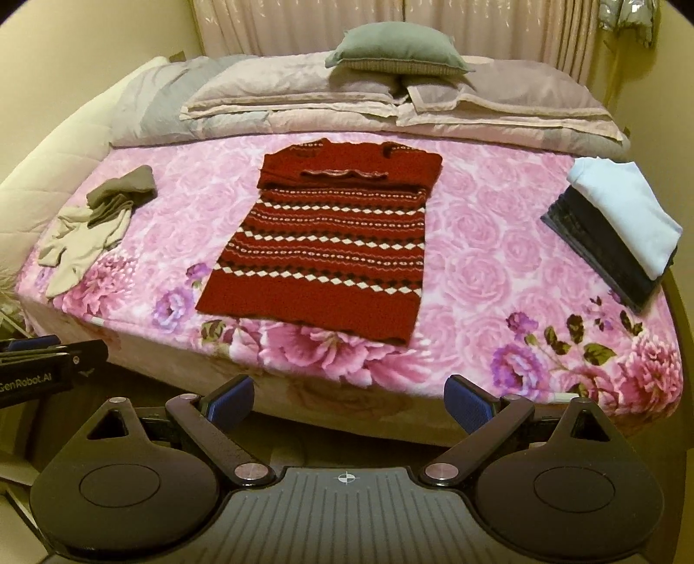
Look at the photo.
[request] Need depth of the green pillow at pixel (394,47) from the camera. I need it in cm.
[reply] 75.8 centimetres.
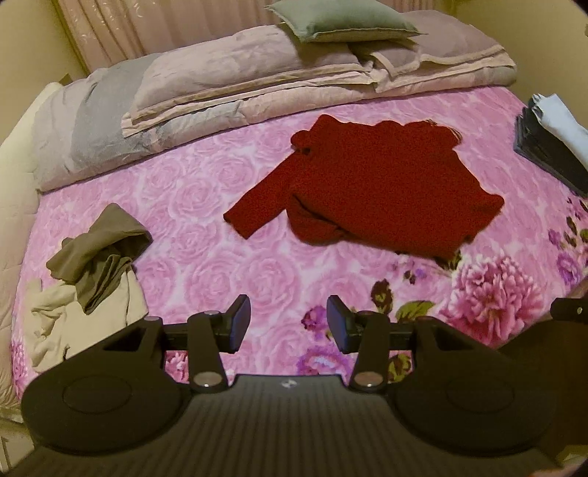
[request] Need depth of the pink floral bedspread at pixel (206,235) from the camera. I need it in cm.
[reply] 60.9 centimetres.
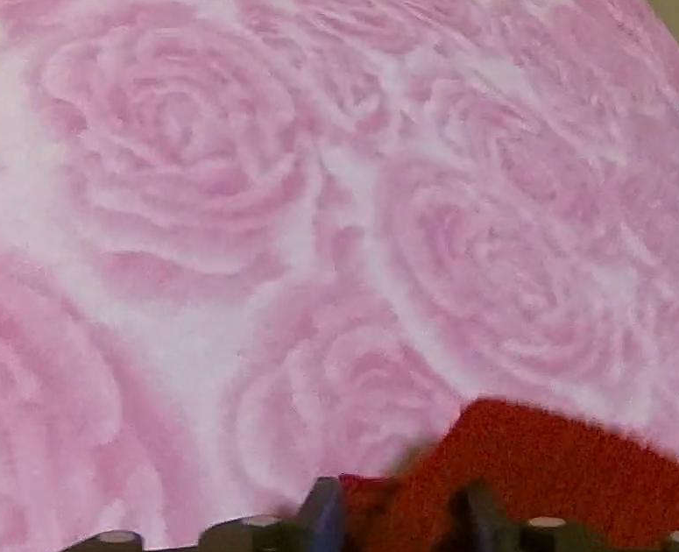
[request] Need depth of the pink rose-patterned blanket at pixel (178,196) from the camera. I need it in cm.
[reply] 23.8 centimetres.
